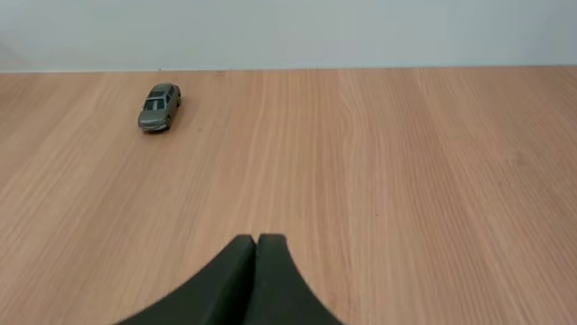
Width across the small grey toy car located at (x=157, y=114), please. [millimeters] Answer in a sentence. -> A gripper closing on the small grey toy car located at (x=157, y=114) needs an opening of about 27 mm.
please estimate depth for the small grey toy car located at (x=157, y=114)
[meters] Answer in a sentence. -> Measured from the camera, the small grey toy car located at (x=157, y=114) is 0.385 m away.
